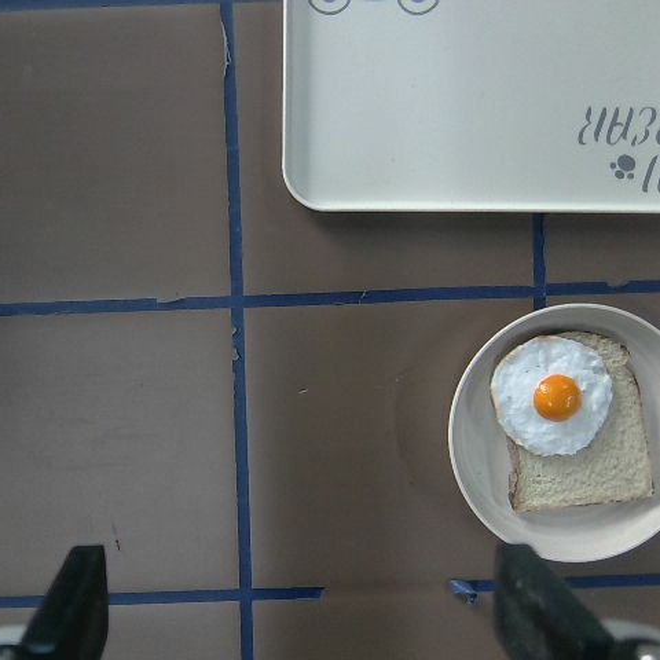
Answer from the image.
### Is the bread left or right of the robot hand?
Right.

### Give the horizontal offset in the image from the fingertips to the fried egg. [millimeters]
218 mm to the right.

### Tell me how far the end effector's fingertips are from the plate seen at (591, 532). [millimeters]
443 mm.

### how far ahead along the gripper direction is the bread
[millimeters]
326 mm.

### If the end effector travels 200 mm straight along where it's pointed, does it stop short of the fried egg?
Yes.

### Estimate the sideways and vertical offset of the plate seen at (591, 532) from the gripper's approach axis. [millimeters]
262 mm to the right, then 137 mm down.

